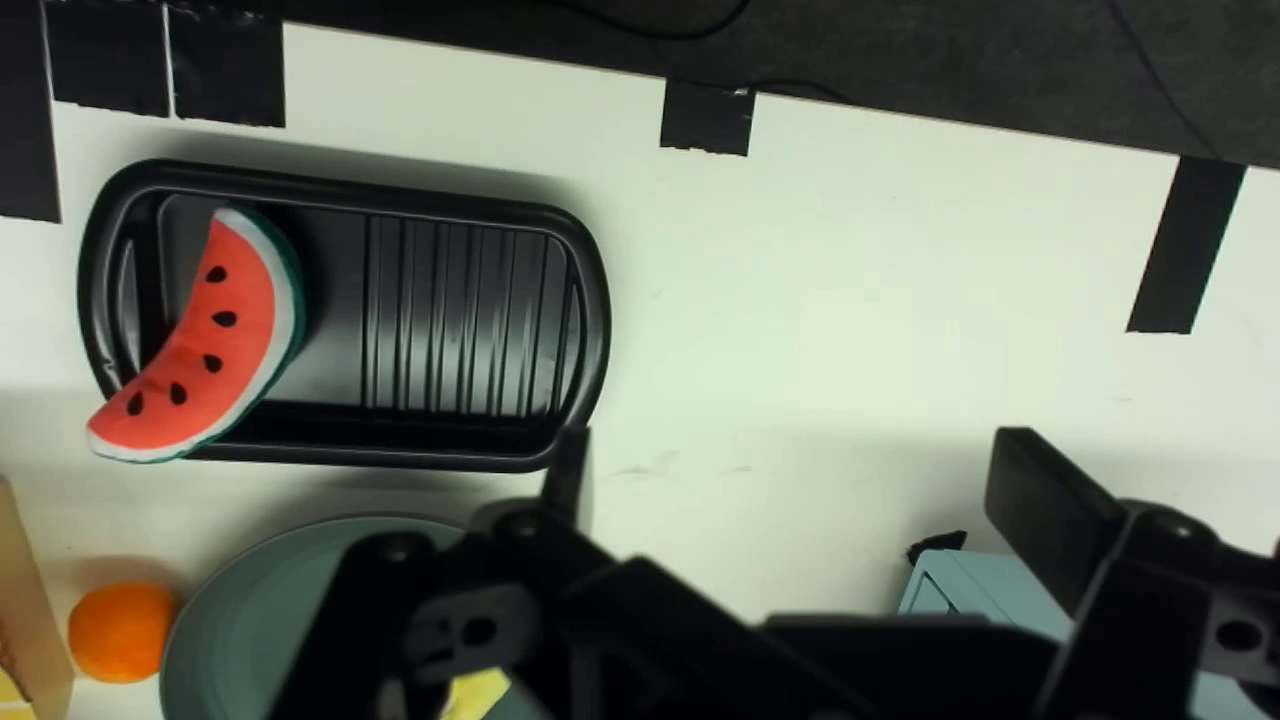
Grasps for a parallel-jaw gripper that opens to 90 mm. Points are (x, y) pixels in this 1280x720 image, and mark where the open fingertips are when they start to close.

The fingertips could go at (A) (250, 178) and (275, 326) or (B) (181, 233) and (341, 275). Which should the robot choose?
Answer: B

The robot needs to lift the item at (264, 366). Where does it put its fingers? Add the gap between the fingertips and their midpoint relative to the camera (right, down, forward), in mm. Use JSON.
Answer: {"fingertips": [[340, 151], [352, 228]], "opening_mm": 38, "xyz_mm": [-149, -87, 371]}

